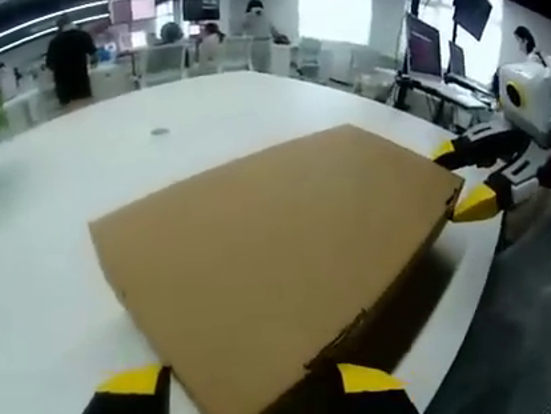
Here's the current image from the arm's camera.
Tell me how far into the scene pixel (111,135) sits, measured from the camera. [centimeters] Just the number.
54.2
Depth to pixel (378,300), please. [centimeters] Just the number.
12.5
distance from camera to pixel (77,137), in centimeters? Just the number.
54.8
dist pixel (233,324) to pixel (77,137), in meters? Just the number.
0.676
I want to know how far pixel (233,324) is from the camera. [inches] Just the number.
4.2
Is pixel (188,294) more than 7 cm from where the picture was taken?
yep
